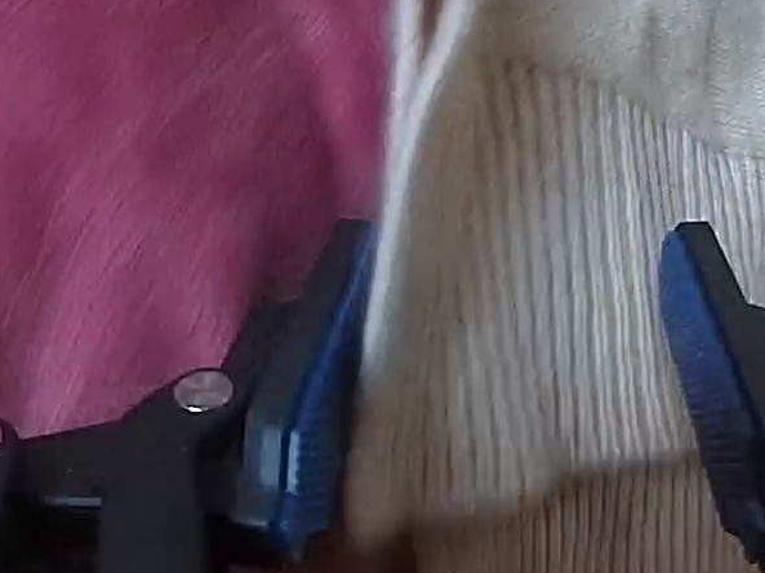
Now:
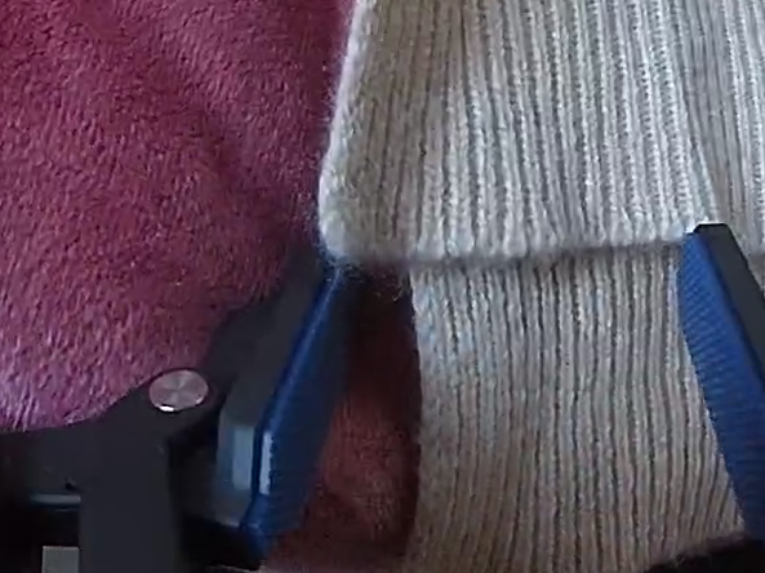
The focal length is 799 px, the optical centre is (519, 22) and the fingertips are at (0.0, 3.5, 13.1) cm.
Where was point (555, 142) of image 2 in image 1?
[539, 383]
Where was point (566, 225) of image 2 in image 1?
[550, 462]
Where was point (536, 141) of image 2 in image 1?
[522, 386]
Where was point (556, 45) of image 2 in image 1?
[537, 283]
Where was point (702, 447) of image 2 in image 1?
out of view
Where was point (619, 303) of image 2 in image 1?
[595, 518]
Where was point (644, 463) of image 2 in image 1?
out of view
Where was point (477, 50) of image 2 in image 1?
[471, 302]
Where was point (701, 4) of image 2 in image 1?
[667, 210]
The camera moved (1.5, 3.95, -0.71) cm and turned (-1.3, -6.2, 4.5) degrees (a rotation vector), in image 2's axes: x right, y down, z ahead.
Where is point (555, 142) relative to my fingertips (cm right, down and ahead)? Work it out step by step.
Same point in image 1: (539, 383)
Lens distortion: too large to triangulate
Estimated depth ≈ 13.6 cm
Right of the camera = (x − centre x) × depth ÷ focal length = (555 − 519) × 13.6 ÷ 799 = 0.6 cm
Down from the camera = (y − centre y) × depth ÷ focal length = (142 − 22) × 13.6 ÷ 799 = 2.0 cm
Offset = (right, down, depth) − fingertips = (0.6, 2.0, 13.6) − (0.0, 3.5, 13.1) = (0.6, -1.5, 0.5) cm
If I closed now, would that point be between the fingertips? maybe
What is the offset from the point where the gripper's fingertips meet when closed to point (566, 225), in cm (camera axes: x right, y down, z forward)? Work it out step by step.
Same point in image 1: (550, 462)
Lens distortion: too large to triangulate
Estimated depth ≈ 13.0 cm
Right of the camera = (x − centre x) × depth ÷ focal length = (566 − 519) × 13.0 ÷ 799 = 0.8 cm
Down from the camera = (y − centre y) × depth ÷ focal length = (225 − 22) × 13.0 ÷ 799 = 3.3 cm
Offset = (right, down, depth) − fingertips = (0.8, 3.3, 13.0) − (0.0, 3.5, 13.1) = (0.8, -0.2, -0.1) cm
If I closed now, would that point be between the fingertips? yes
